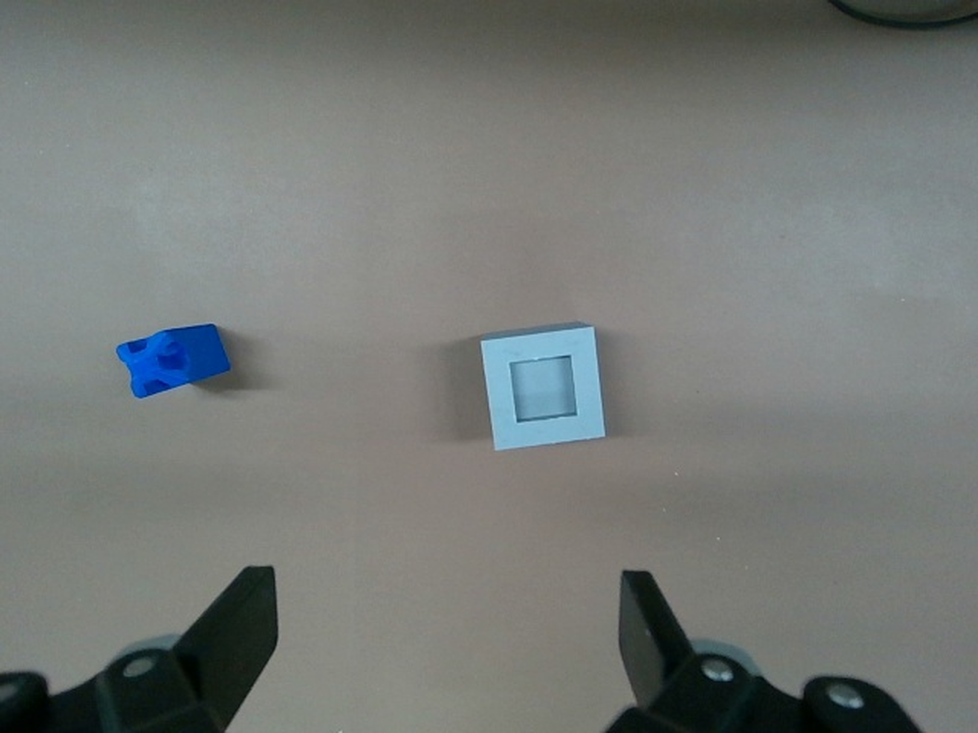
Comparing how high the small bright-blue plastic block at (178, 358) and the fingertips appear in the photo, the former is higher.
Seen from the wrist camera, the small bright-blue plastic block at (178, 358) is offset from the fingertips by 25.0 centimetres to the left.
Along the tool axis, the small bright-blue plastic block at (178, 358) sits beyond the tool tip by 32.3 centimetres.
